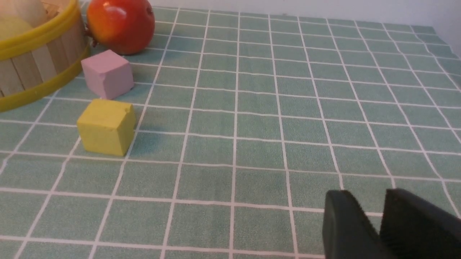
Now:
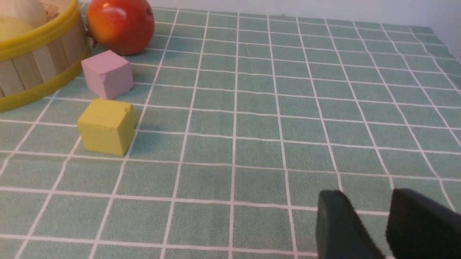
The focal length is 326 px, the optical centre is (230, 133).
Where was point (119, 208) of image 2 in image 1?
[119, 209]
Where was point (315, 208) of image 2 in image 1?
[318, 209]
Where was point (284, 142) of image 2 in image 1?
[285, 143]
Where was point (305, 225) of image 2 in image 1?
[306, 226]
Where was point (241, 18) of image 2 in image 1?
[241, 18]
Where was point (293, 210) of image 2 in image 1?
[294, 212]
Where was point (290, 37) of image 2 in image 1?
[292, 37]
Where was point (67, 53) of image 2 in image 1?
[67, 52]
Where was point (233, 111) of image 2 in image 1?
[234, 111]
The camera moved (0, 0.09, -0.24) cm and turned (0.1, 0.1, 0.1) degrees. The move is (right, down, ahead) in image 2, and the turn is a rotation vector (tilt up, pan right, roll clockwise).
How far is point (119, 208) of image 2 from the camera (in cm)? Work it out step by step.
Same point in image 1: (119, 209)
Lens distortion: small
Corrected for the turn = (119, 209) rotated by (-0.1, -0.1, -0.1) degrees = (118, 210)
Shift in y = 210 - 208 = 2 px, too small to triangulate
Depth ≈ 25.8 cm
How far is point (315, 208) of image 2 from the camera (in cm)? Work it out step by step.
Same point in image 1: (318, 209)
Lens distortion: small
Corrected for the turn = (318, 209) rotated by (-0.1, -0.1, -0.1) degrees = (318, 209)
Shift in x = 318 - 315 = 3 px, too small to triangulate
Depth ≈ 27.0 cm
